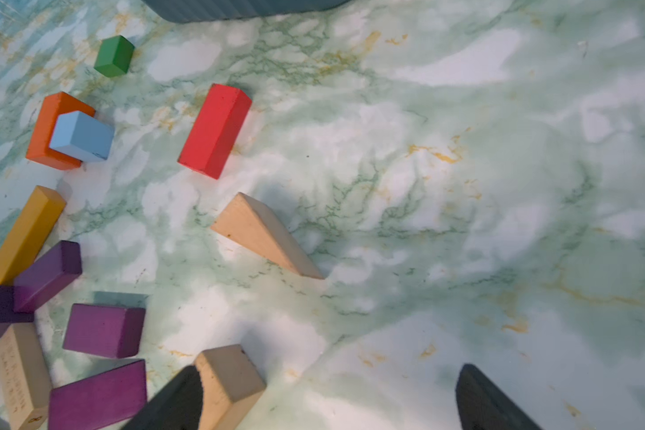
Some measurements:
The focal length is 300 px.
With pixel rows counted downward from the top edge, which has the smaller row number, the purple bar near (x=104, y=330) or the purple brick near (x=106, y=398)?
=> The purple bar
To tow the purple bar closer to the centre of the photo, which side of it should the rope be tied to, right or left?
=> Right
